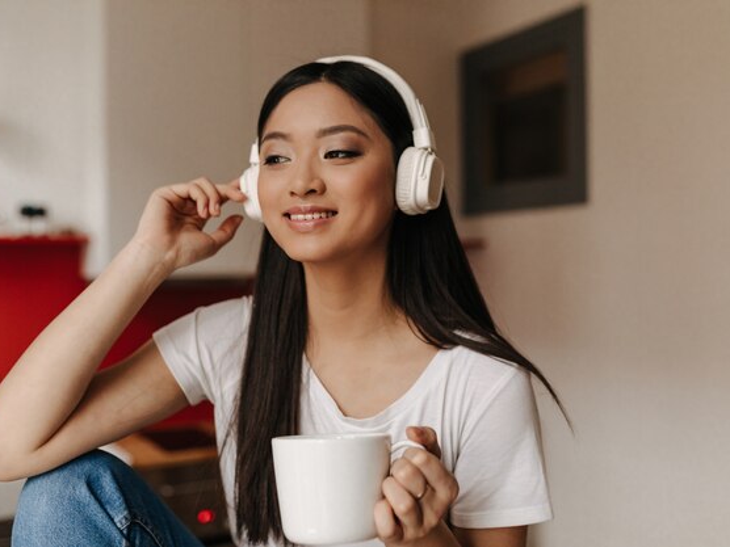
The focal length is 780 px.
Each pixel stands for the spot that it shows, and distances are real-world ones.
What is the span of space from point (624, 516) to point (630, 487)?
0.10m

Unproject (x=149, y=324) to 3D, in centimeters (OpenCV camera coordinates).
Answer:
(-74, 18, 265)

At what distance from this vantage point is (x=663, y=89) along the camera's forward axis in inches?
89.4

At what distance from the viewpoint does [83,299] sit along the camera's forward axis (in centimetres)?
117

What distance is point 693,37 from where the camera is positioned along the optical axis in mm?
2183

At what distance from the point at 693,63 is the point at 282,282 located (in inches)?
58.9

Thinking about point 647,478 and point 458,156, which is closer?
point 647,478

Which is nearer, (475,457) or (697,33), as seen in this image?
(475,457)

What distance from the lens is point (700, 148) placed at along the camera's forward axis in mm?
2163

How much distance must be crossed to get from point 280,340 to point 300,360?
0.05 meters

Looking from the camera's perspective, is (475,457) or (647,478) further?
(647,478)

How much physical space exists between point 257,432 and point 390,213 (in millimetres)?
400

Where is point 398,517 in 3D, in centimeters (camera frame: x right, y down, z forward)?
(3, 26, 81)

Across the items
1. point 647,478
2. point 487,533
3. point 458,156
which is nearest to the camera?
point 487,533

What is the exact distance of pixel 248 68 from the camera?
7.76ft

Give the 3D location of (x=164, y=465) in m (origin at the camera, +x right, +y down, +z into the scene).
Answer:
(-0.55, 0.53, 2.14)

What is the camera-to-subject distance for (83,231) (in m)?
2.45

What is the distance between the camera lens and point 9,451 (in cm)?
110

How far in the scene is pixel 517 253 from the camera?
9.21ft

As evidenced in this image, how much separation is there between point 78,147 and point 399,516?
2030 mm

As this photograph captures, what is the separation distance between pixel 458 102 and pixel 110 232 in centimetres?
155

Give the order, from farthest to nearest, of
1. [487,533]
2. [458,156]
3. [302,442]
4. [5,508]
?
[458,156], [5,508], [487,533], [302,442]

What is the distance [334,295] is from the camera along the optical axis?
1.26m
